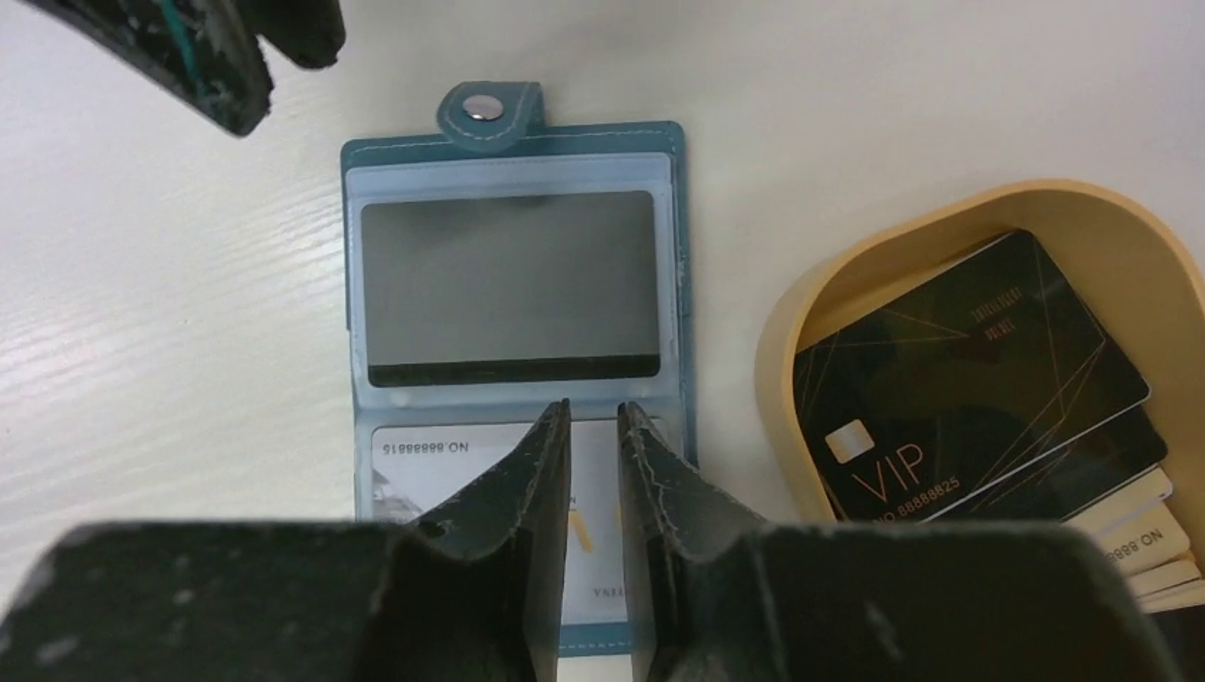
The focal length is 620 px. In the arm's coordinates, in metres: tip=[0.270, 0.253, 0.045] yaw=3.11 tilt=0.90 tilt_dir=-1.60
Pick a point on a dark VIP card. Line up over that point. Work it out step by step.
Dark VIP card: at (976, 372)
Going straight down, the gripper lands at: (593, 401)
Error right in the picture ≈ 0.105 m
Error up in the picture ≈ 0.009 m
Picture right, in the arm's axes = (cos(yaw), sin(yaw)) = (cos(3.11), sin(3.11)) = (-1.000, 0.032)
Picture up, in the arm's axes = (-sin(yaw), cos(yaw)) = (-0.032, -1.000)
Move = error right × picture right + error up × picture up = 0.105 × (-1.000, 0.032) + 0.009 × (-0.032, -1.000) = (-0.105, -0.006) m
New position = tip + move = (0.270, 0.253) + (-0.105, -0.006) = (0.165, 0.247) m
Distance to move = √((-0.105)² + (-0.006)²) = 0.105 m
Lined up to begin with (within 0.02 m)? 0.105 ≥ 0.02, so no
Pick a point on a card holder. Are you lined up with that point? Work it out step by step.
Card holder: at (516, 245)
Going straight down, the gripper lands at: (593, 401)
Error right in the picture ≈ -0.024 m
Error up in the picture ≈ 0.047 m
Picture right, in the arm's axes = (cos(yaw), sin(yaw)) = (cos(3.11), sin(3.11)) = (-1.000, 0.032)
Picture up, in the arm's axes = (-sin(yaw), cos(yaw)) = (-0.032, -1.000)
Move = error right × picture right + error up × picture up = -0.024 × (-1.000, 0.032) + 0.047 × (-0.032, -1.000) = (0.022, -0.048) m
New position = tip + move = (0.270, 0.253) + (0.022, -0.048) = (0.292, 0.205) m
Distance to move = √(0.022² + (-0.048)²) = 0.053 m
Lined up (within 0.02 m)? 0.053 ≥ 0.02, so no
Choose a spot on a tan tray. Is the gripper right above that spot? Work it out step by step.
Tan tray: at (1123, 259)
Going straight down, the gripper lands at: (593, 401)
Error right in the picture ≈ 0.134 m
Error up in the picture ≈ 0.038 m
Picture right, in the arm's axes = (cos(yaw), sin(yaw)) = (cos(3.11), sin(3.11)) = (-1.000, 0.032)
Picture up, in the arm's axes = (-sin(yaw), cos(yaw)) = (-0.032, -1.000)
Move = error right × picture right + error up × picture up = 0.134 × (-1.000, 0.032) + 0.038 × (-0.032, -1.000) = (-0.135, -0.034) m
New position = tip + move = (0.270, 0.253) + (-0.135, -0.034) = (0.135, 0.219) m
Distance to move = √((-0.135)² + (-0.034)²) = 0.139 m
Lined up (within 0.02 m)? 0.139 ≥ 0.02, so no
